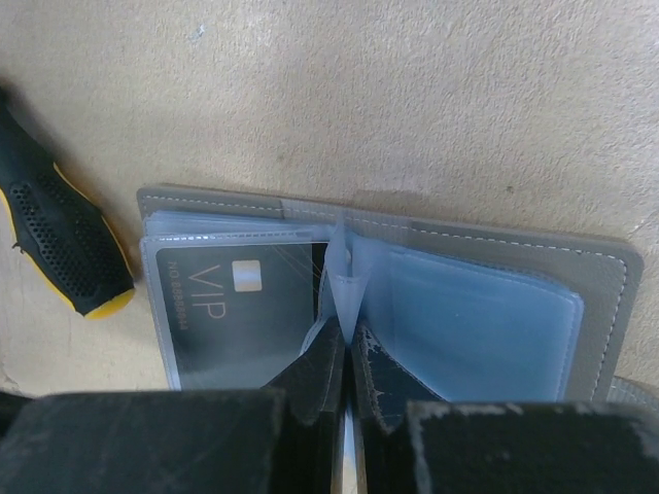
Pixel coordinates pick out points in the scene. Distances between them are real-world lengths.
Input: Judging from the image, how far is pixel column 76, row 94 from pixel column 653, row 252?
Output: approx. 19.1 cm
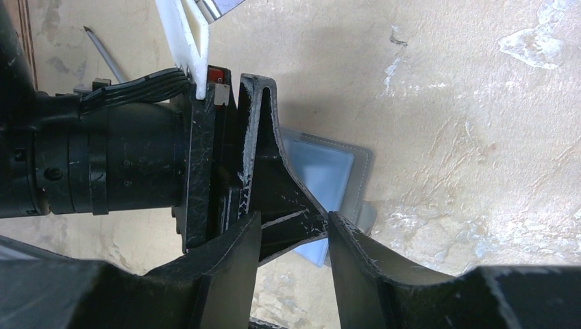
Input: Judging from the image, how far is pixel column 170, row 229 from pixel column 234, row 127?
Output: approx. 22.9 cm
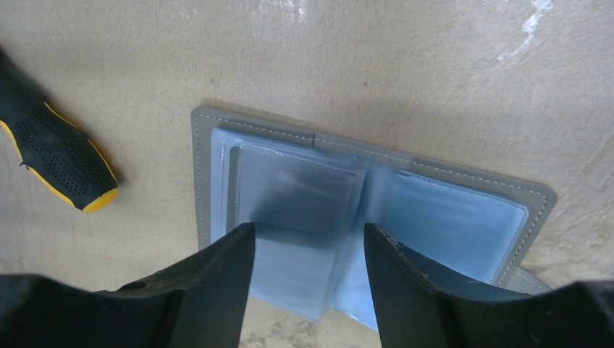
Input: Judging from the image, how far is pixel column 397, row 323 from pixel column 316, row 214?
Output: approx. 6.1 cm
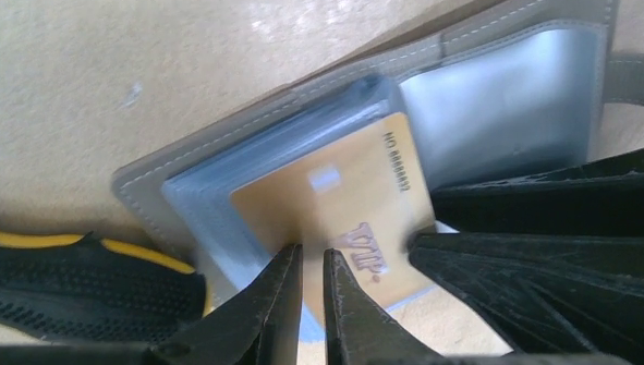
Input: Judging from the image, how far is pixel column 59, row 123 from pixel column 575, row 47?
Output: approx. 15.3 cm
